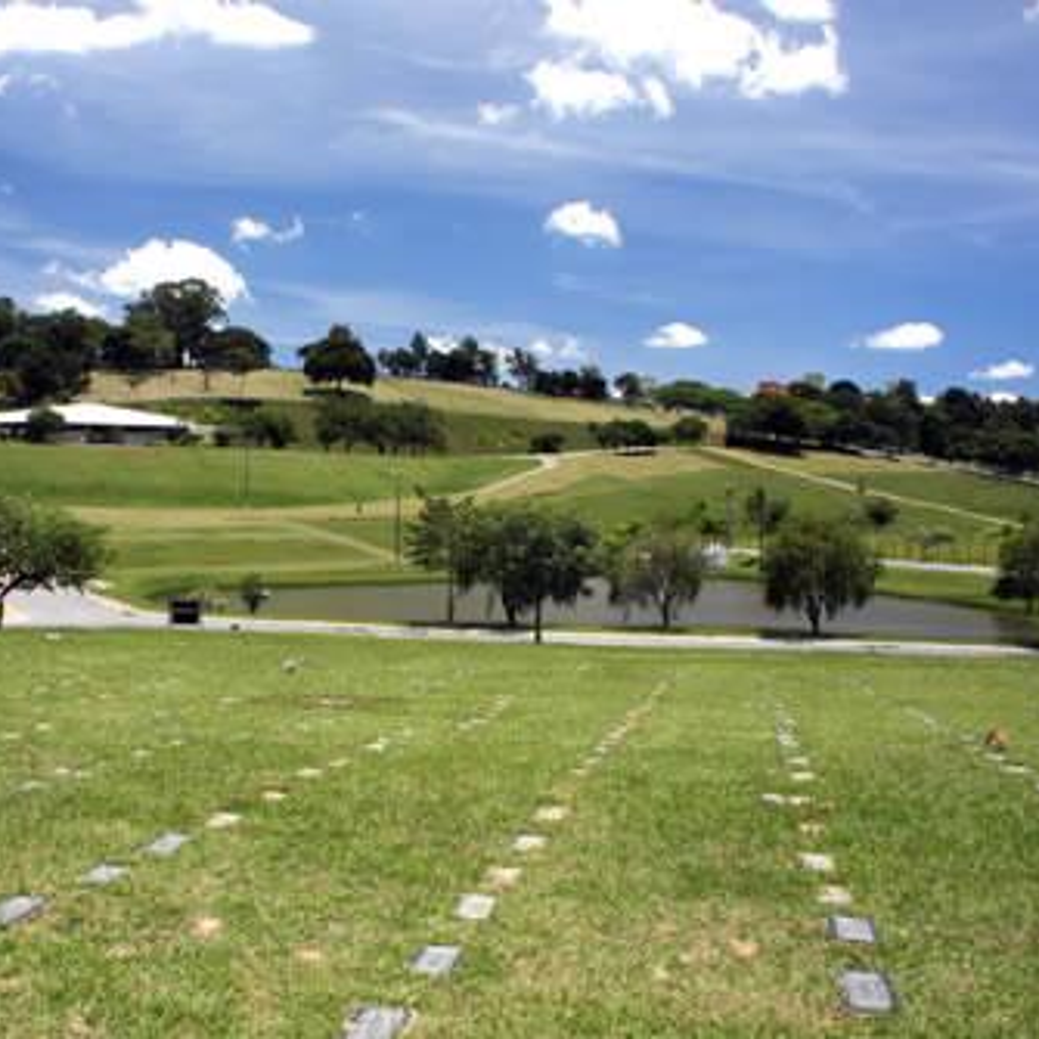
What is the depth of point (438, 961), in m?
6.83
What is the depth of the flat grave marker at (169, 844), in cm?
929.7
